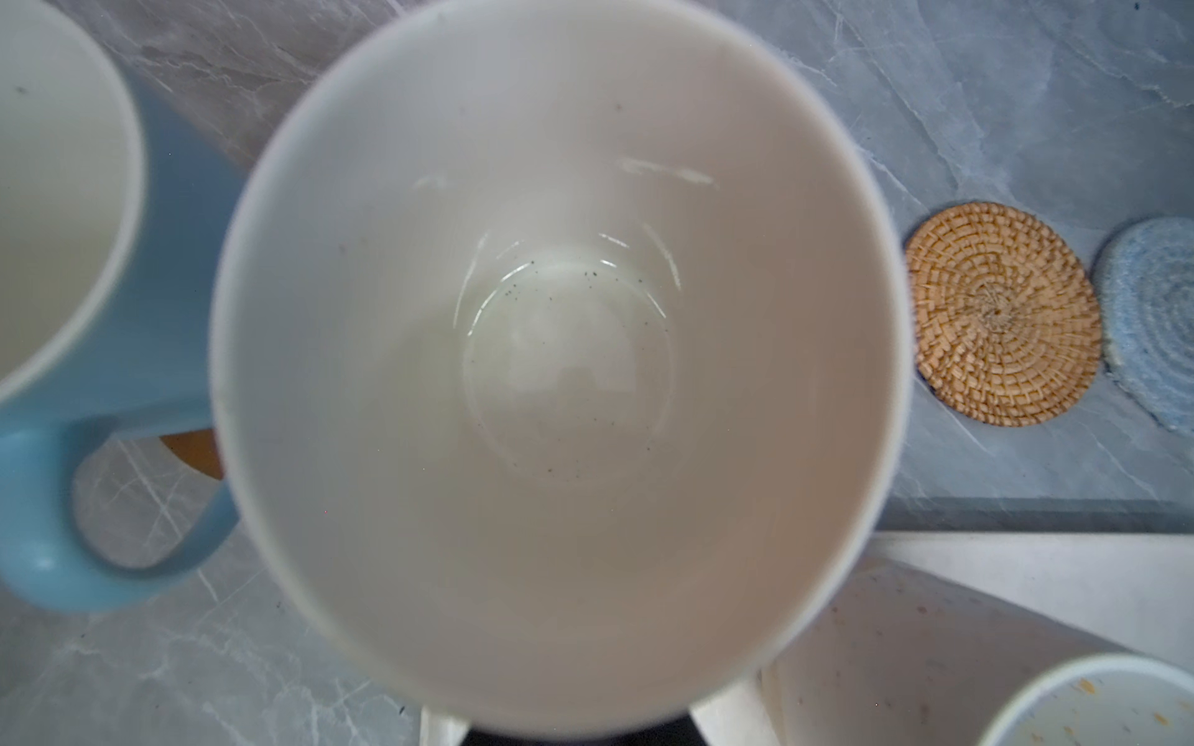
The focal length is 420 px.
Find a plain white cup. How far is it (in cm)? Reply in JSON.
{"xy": [561, 327], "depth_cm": 13.2}
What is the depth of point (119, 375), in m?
0.083
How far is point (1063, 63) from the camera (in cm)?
24.0
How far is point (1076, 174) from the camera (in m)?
0.229
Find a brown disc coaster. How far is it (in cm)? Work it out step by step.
Pixel: (1009, 332)
Opposite edges: (994, 203), (1017, 425)
Size in the image = √((1017 - 994)² + (425 - 203)²) = 223 px
True size ≈ 10.6 cm
Depth = focal length · true size / size in the image = 420 · 10.6 / 223 = 20.0 cm
